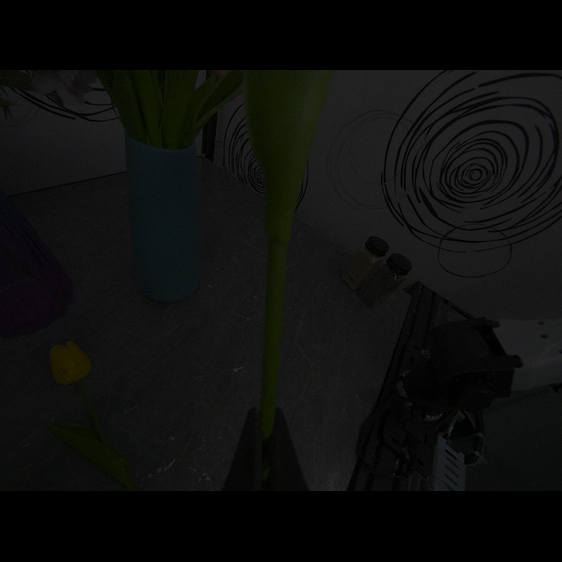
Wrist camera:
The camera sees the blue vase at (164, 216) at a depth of 27.0 cm.
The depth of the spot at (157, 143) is 23.1 cm.
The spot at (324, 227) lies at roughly 68.8 cm from the camera.
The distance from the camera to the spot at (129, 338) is 31.4 cm.
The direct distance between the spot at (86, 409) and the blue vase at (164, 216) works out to 22.4 cm.
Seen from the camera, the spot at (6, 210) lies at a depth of 21.5 cm.
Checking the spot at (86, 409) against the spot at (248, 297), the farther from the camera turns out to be the spot at (248, 297).
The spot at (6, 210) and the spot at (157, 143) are 16.0 cm apart.
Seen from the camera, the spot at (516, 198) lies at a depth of 46.0 cm.
